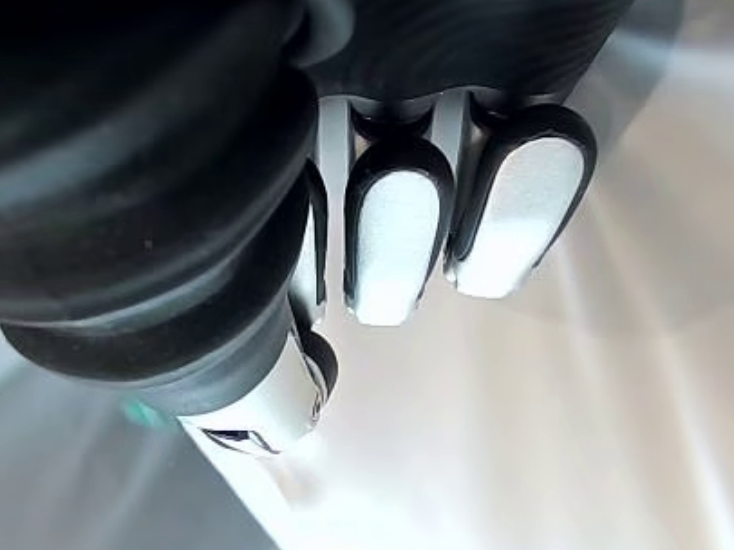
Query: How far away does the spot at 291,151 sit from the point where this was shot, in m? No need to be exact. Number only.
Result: 0.06
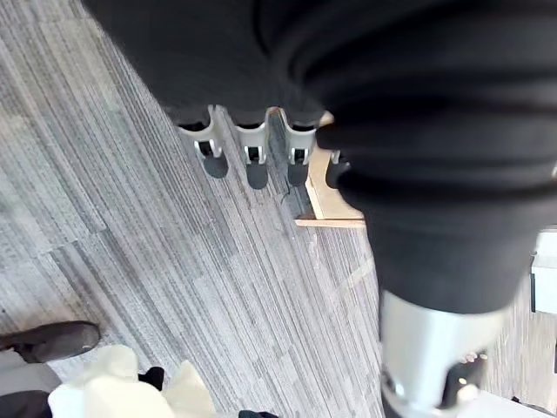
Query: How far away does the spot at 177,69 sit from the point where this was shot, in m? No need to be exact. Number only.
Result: 0.07
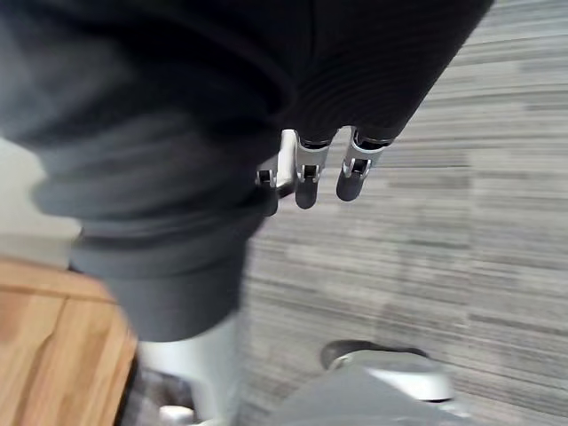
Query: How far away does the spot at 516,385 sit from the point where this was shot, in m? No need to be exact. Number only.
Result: 0.41
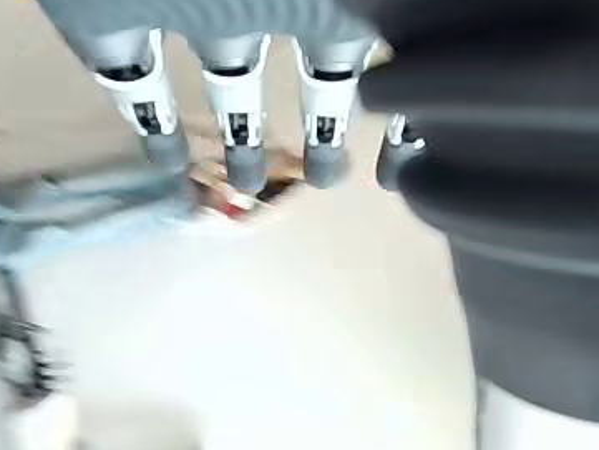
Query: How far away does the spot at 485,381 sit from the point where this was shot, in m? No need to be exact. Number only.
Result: 0.11
